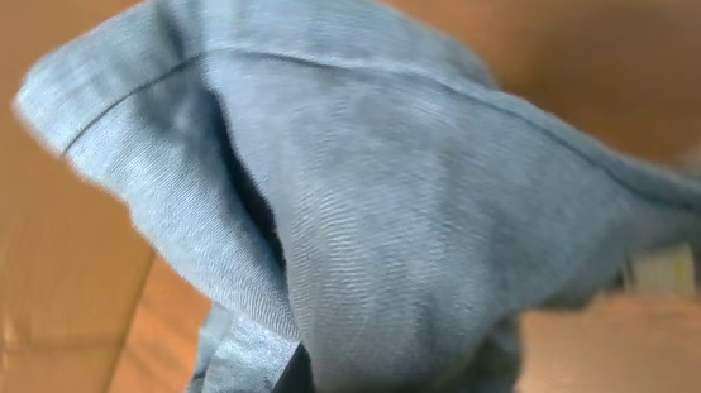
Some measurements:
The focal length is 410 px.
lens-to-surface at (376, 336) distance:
8.6 cm
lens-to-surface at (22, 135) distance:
39.8 cm
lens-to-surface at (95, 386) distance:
51.9 cm
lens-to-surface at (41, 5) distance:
38.8 cm
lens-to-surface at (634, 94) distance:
30.3 cm
